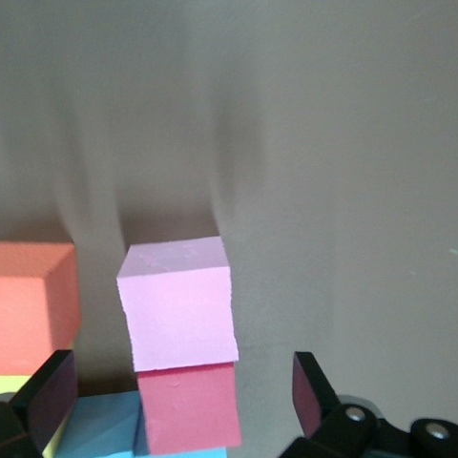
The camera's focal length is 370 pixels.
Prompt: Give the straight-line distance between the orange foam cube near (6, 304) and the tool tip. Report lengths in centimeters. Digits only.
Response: 10.8

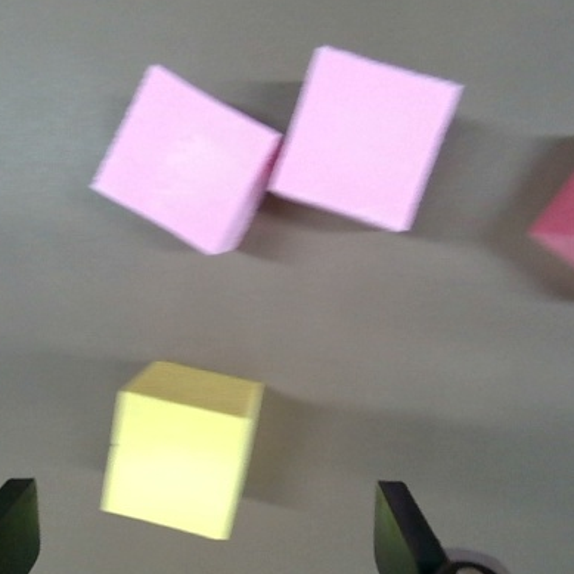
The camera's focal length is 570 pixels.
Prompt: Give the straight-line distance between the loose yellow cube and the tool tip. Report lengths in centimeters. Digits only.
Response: 10.5

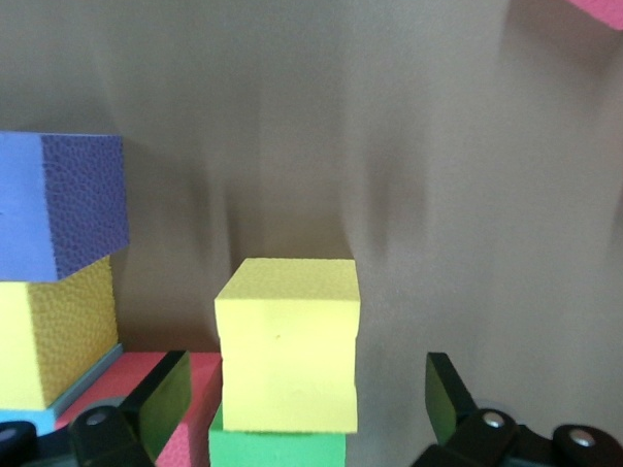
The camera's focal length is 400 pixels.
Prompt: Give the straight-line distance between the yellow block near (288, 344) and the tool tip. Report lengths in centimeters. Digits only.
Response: 1.7

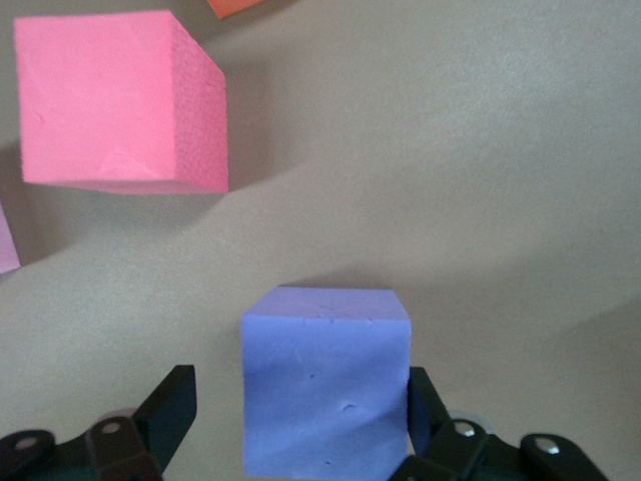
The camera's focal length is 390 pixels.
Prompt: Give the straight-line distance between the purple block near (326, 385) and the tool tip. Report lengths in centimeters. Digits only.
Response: 3.4

